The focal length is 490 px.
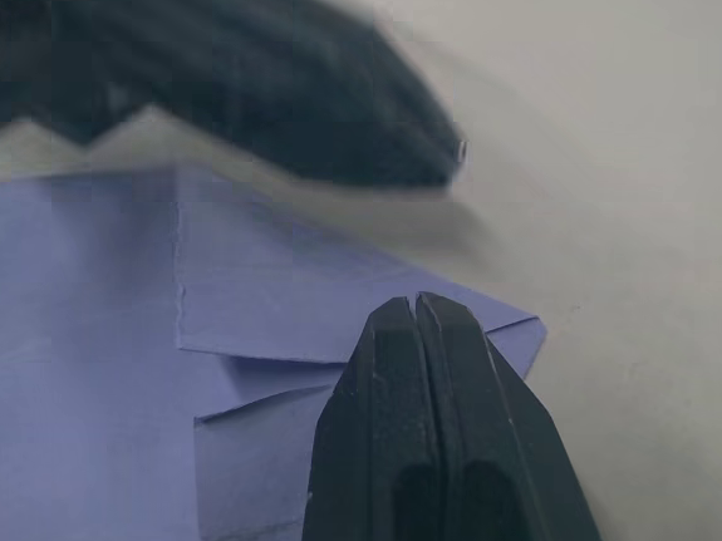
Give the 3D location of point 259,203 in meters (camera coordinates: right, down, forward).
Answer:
(-0.024, -0.016, 0.117)

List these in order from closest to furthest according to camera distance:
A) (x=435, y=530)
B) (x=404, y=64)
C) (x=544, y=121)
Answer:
(x=435, y=530)
(x=404, y=64)
(x=544, y=121)

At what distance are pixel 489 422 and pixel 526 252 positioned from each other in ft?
0.208

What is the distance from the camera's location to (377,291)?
108 millimetres

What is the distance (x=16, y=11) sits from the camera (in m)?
0.077

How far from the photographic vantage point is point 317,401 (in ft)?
0.292

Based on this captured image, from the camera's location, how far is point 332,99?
0.080m

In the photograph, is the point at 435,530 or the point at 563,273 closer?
the point at 435,530

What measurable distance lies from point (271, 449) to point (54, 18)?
0.259 ft

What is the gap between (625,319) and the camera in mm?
104

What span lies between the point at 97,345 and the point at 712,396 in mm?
122

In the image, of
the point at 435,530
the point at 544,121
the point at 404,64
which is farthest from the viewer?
the point at 544,121

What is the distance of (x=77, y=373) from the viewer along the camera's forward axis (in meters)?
0.096

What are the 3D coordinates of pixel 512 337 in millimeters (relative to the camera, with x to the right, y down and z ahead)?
(32, 14, 104)

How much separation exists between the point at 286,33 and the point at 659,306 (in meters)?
0.094

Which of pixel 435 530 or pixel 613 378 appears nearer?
pixel 435 530

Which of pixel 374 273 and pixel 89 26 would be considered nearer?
pixel 89 26

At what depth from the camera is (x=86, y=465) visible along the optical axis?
85 mm

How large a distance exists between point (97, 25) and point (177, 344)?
2.25 inches

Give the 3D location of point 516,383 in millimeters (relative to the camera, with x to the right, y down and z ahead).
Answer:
(22, 16, 69)

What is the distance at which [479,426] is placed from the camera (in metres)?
0.060

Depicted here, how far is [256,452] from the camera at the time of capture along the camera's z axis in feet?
0.277

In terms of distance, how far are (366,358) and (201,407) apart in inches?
1.42
